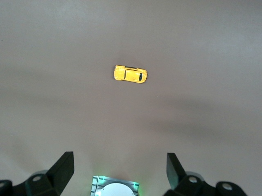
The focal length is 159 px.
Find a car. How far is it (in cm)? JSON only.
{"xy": [130, 74], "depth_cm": 49.3}
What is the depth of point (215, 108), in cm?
55.3
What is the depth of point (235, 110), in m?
0.55
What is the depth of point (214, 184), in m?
0.65
